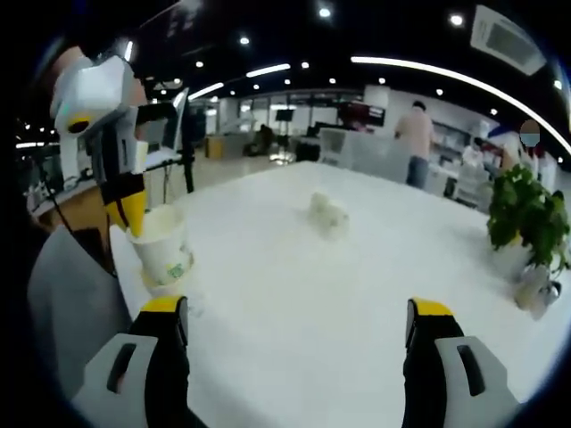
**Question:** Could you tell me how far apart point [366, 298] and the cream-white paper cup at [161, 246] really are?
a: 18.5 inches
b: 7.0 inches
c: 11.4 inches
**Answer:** c

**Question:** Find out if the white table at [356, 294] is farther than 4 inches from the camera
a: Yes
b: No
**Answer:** a

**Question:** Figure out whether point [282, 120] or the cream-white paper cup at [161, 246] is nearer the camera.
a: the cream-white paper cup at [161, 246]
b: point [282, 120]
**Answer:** a

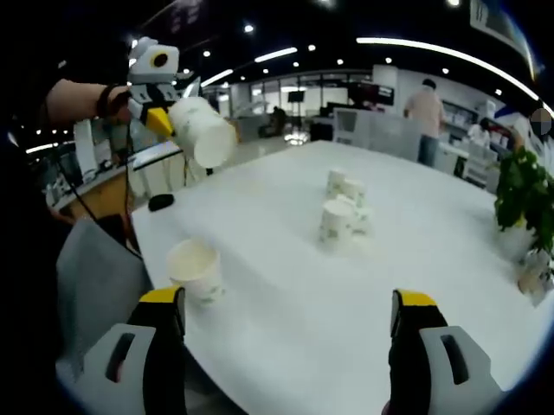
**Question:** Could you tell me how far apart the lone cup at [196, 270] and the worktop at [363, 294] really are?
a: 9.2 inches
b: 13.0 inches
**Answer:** a

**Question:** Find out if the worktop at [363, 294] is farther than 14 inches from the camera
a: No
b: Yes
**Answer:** a

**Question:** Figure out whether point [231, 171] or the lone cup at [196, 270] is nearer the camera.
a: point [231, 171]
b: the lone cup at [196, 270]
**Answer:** b

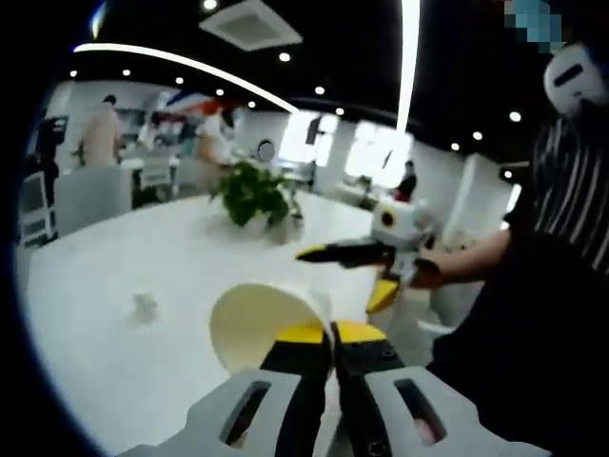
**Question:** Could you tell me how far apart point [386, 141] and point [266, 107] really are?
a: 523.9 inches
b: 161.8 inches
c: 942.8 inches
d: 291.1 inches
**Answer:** b

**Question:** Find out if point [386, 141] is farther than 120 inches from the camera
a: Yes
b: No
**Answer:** a

